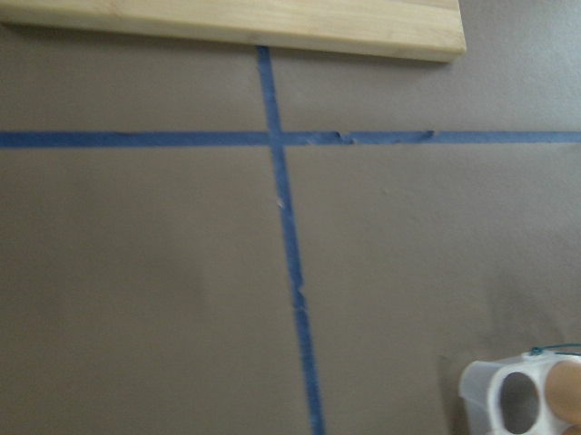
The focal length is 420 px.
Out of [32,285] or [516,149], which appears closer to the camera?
[32,285]

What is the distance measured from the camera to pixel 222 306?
0.27 meters

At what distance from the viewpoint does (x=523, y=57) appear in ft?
1.26

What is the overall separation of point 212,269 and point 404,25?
0.23m

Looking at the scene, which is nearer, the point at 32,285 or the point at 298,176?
the point at 32,285

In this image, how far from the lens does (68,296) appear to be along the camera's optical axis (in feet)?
0.81

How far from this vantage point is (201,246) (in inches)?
10.74

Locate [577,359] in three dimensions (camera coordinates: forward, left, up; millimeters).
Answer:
(308, -211, -103)

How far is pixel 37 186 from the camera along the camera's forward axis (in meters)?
0.25

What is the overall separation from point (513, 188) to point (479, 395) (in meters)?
0.17

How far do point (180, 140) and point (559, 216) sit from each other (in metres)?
0.33

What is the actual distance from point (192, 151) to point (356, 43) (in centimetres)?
14.6

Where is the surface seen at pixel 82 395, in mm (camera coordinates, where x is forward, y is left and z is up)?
(241, 119, -101)

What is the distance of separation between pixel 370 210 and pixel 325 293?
0.233 ft

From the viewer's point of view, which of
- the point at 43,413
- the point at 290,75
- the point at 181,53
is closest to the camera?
the point at 43,413

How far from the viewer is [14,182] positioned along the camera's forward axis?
245mm

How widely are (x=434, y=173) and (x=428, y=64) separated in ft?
0.30

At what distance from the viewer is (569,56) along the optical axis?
40.5cm

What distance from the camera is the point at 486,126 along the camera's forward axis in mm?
361

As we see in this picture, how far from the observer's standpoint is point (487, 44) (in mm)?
373

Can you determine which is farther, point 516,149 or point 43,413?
point 516,149

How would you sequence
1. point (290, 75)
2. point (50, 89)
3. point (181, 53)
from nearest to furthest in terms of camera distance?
point (50, 89), point (181, 53), point (290, 75)

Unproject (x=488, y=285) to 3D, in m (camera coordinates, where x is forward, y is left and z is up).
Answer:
(0.340, -0.159, -0.053)
